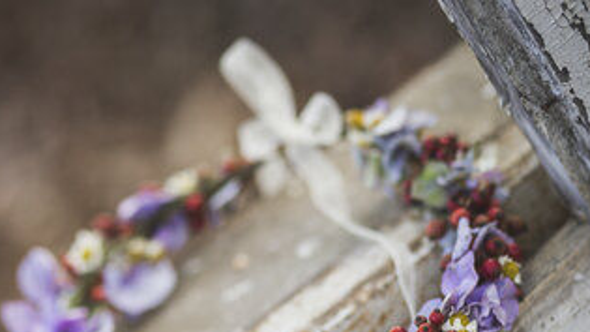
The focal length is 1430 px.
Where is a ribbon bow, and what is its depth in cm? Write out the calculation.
Pixel: (300, 147)
Endpoints: (227, 49), (414, 312)
Size in pixels = sqrt((414 - 227)^2 + (312 - 49)^2) = 323 px
Physical size: about 12.0 cm
Depth = focal length * physical size / size in pixels = 1430 * 12.0 / 323 = 53.1 cm
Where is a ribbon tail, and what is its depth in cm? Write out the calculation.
Pixel: (339, 214)
Endpoints: (291, 147), (414, 314)
Size in pixels = sqrt((414 - 291)^2 + (314 - 147)^2) = 207 px
Physical size: about 7.7 cm
Depth = focal length * physical size / size in pixels = 1430 * 7.7 / 207 = 53.2 cm
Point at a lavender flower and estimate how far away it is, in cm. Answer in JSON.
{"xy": [49, 314], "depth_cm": 52.3}
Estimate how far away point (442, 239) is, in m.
0.47
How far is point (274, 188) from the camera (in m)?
0.56
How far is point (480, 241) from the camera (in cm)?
44.6
